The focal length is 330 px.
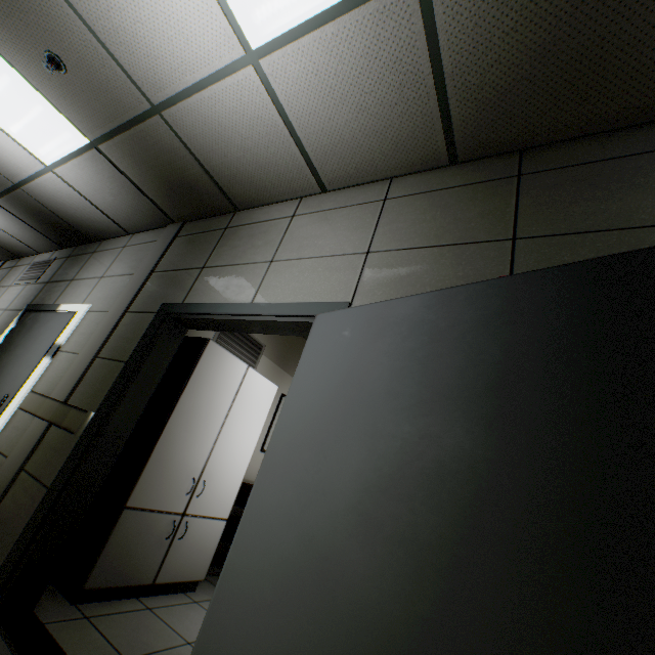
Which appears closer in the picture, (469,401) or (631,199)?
(469,401)

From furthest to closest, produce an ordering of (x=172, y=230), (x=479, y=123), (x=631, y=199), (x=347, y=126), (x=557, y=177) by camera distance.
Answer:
(x=172, y=230), (x=347, y=126), (x=479, y=123), (x=557, y=177), (x=631, y=199)

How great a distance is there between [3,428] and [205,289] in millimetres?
2378

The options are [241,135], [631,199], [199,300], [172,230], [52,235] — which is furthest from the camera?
[52,235]

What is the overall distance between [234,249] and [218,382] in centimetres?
131

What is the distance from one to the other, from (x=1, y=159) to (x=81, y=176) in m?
1.06

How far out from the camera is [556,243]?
1.55m

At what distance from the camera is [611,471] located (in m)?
0.72

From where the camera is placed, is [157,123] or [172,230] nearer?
[157,123]

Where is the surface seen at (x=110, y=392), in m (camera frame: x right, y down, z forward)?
(-1.68, 0.50, 2.53)

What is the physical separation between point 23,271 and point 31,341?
300cm

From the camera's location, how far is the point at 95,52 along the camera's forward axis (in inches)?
87.4

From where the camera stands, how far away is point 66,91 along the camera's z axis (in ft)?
8.46

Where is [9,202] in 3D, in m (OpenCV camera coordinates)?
(-4.35, -1.72, 4.48)

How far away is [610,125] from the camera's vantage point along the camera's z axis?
171 cm

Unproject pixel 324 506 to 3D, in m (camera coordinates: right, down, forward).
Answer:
(-0.01, 0.64, 1.17)

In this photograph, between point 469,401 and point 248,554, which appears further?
point 248,554

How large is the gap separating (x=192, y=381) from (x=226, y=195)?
1.75 metres

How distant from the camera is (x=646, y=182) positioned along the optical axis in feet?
4.96

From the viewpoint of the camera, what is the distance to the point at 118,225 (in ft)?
13.6

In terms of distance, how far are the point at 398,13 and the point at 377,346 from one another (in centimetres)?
161

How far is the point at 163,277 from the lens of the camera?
10.5 feet

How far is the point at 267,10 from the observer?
1728mm
